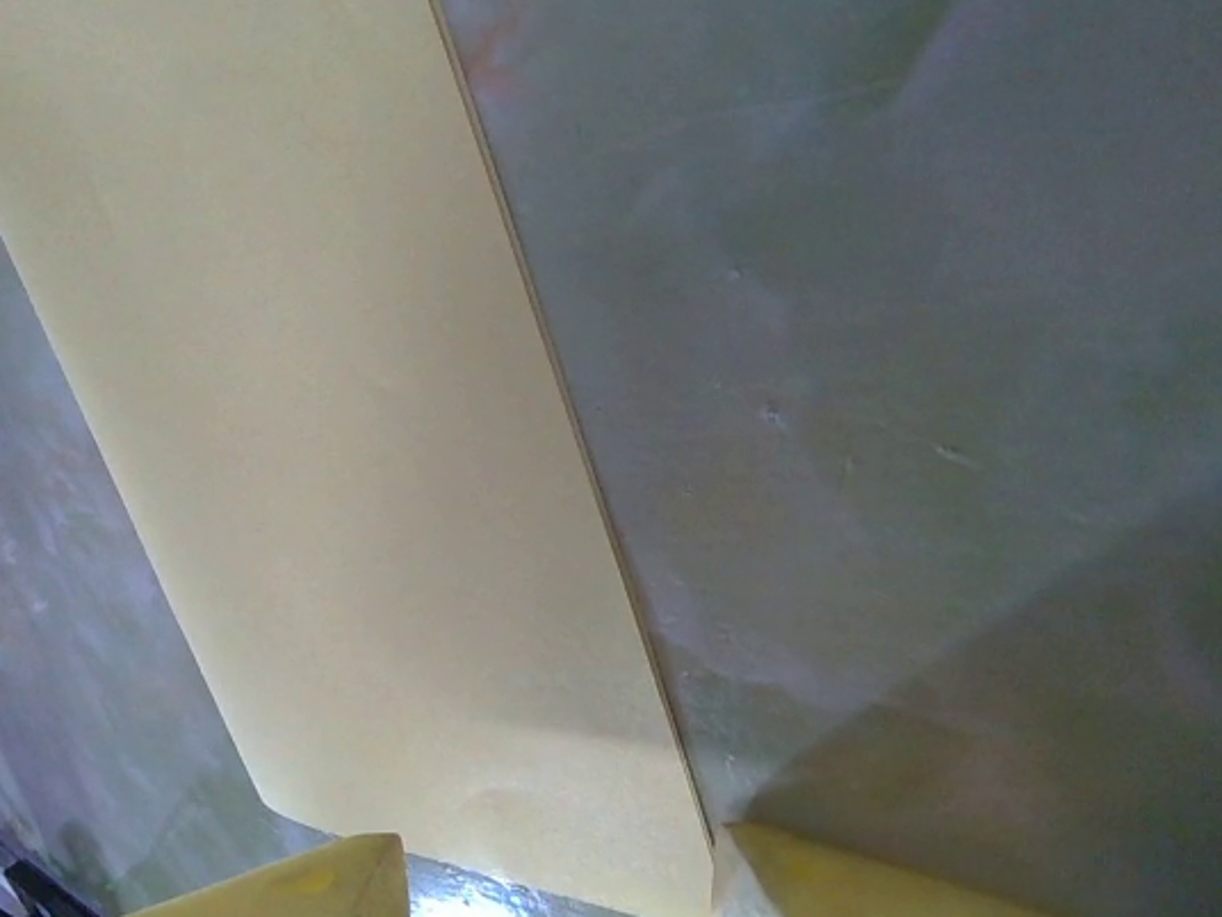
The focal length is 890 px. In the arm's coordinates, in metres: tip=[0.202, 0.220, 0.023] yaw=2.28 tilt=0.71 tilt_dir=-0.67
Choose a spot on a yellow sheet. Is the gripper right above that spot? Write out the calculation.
Yellow sheet: at (231, 169)
Going straight down, the gripper lands at: (627, 801)
Offset right in the image ≈ -0.051 m
Offset up in the image ≈ 0.063 m
Image right, in the arm's axes = (cos(yaw), sin(yaw)) = (cos(2.28), sin(2.28)) = (-0.651, 0.759)
Image up, in the arm's axes = (-sin(yaw), cos(yaw)) = (-0.759, -0.651)
Move = offset right · image right + offset up · image up = -0.051 · (-0.651, 0.759) + 0.063 · (-0.759, -0.651) = (-0.015, -0.080) m
New position = tip + move = (0.202, 0.220) + (-0.015, -0.080) = (0.187, 0.140) m
Length of the move = √((-0.015)² + (-0.080)²) = 0.081 m
Lined up (within 0.02 m)? 0.081 ≥ 0.02, so no
